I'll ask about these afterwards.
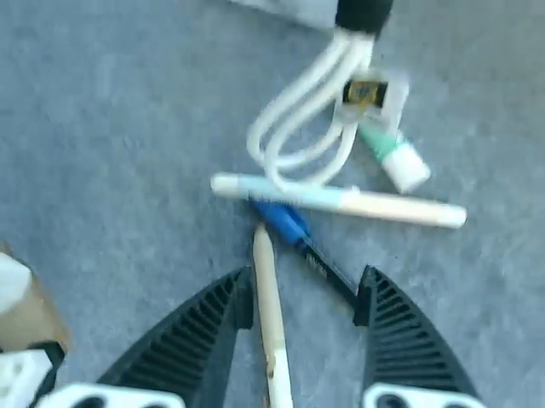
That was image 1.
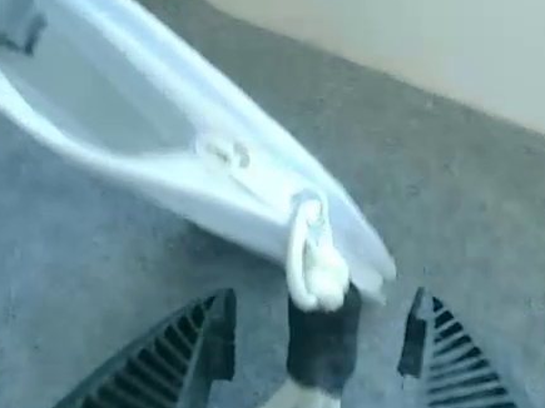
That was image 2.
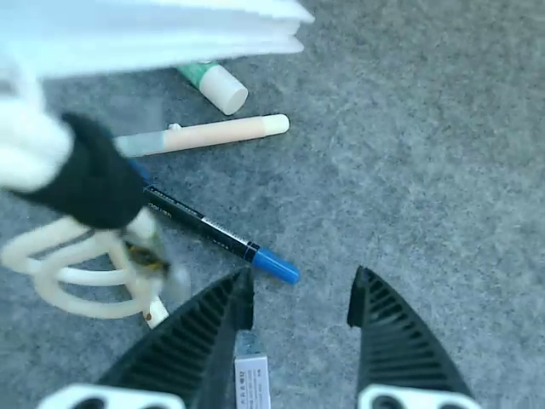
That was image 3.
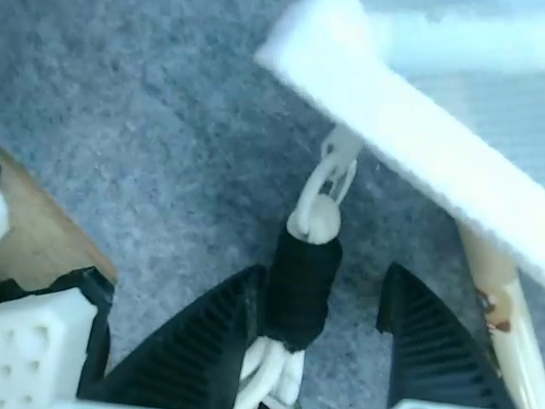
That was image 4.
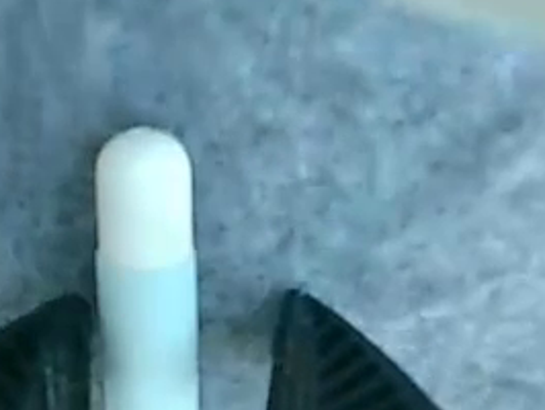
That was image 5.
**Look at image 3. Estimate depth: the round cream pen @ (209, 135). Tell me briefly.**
23.2 cm.

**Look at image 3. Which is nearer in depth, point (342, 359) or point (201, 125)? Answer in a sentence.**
It looks like point (342, 359) is nearer.

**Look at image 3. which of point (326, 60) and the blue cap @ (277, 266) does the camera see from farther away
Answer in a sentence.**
That's point (326, 60).

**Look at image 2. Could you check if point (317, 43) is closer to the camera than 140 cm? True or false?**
True

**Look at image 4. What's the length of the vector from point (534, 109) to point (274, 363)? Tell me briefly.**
Just about 9.9 cm.

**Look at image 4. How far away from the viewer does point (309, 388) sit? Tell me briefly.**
Roughly 13.1 cm from the viewpoint.

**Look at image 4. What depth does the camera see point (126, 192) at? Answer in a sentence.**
Its depth is about 13.3 cm.

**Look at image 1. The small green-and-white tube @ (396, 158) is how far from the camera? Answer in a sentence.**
It's about 23.6 cm away.

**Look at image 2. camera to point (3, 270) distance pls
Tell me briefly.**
About 31.0 cm from the camera.

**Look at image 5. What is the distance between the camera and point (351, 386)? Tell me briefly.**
About 10.7 cm.

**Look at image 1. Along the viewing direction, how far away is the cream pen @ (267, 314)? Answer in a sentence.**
It's 20.0 cm away.

